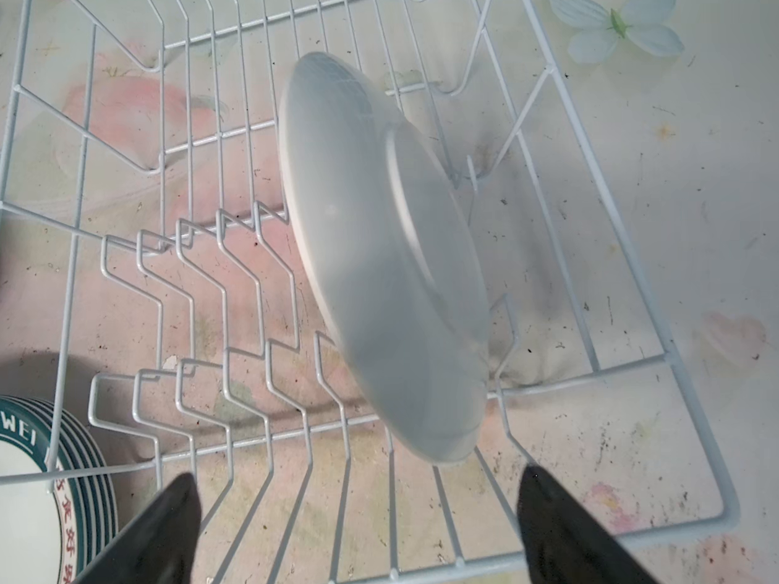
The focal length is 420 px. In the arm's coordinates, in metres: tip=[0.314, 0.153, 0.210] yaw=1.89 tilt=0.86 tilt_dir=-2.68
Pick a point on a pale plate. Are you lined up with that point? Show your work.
Pale plate: at (383, 237)
Spot straight below the gripper: (398, 454)
Gap right in the image ≈ 0.008 m, ignoring height (the point only appears left of the landing spot because of the viewpoint)
Gap up in the image ≈ 0.068 m
Image right, in the arm's axes = (cos(yaw), sin(yaw)) = (cos(1.89), sin(1.89)) = (-0.314, 0.949)
Image up, in the arm's axes = (-sin(yaw), cos(yaw)) = (-0.949, -0.314)
Move = gap right · image right + gap up · image up = 0.008 · (-0.314, 0.949) + 0.068 · (-0.949, -0.314) = (-0.067, -0.014) m
Goal = tip + move = (0.314, 0.153) + (-0.067, -0.014) = (0.247, 0.139) m
Length of the move = √((-0.067)² + (-0.014)²) = 0.068 m
Lined up (within 0.02 m)? 0.068 ≥ 0.02, so no
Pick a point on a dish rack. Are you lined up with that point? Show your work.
Dish rack: at (177, 232)
Spot straight below the gripper: (398, 454)
Gap right in the image ≈ -0.175 m
Gap up in the image ≈ 0.159 m
Image right, in the arm's axes = (cos(yaw), sin(yaw)) = (cos(1.89), sin(1.89)) = (-0.314, 0.949)
Image up, in the arm's axes = (-sin(yaw), cos(yaw)) = (-0.949, -0.314)
Move = gap right · image right + gap up · image up = -0.175 · (-0.314, 0.949) + 0.159 · (-0.949, -0.314) = (-0.096, -0.216) m
Goal = tip + move = (0.314, 0.153) + (-0.096, -0.216) = (0.218, -0.063) m
Length of the move = √((-0.096)² + (-0.216)²) = 0.236 m
Lined up (within 0.02 m)? 0.236 ≥ 0.02, so no
